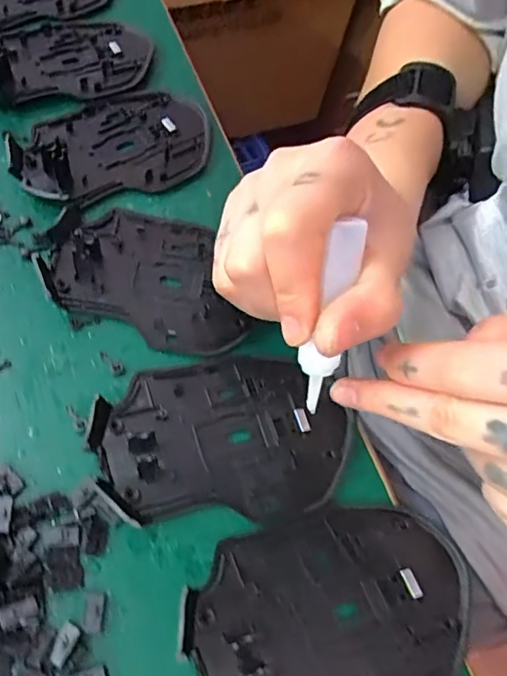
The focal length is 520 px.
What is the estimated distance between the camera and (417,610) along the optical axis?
0.21m

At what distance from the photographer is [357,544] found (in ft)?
0.70

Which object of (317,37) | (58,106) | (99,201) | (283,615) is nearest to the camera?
(283,615)

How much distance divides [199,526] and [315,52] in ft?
2.33

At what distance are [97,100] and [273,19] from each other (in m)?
0.44

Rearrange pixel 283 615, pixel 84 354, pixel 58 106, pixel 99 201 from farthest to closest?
pixel 58 106, pixel 99 201, pixel 84 354, pixel 283 615

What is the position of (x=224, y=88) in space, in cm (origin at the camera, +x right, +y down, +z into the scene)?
(-4.8, -32.5, 72.3)

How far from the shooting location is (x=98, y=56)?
0.33m

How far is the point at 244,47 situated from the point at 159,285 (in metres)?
0.54

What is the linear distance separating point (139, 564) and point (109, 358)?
0.304 ft

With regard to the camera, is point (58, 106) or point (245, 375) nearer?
point (245, 375)

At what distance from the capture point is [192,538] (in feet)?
0.67

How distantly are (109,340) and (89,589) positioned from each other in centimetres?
11.0

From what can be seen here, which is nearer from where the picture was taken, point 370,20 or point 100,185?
point 100,185

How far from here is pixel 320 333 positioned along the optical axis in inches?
7.17

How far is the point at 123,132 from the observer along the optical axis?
0.30 m

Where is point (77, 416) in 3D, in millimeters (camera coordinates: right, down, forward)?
(-79, 36, 215)

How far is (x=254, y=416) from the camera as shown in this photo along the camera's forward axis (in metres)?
0.23

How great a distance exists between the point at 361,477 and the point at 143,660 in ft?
0.38

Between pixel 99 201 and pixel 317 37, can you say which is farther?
pixel 317 37

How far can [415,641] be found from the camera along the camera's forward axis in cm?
20.0

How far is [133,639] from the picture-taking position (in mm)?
180

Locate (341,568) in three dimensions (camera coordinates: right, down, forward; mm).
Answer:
(33, 94, 208)
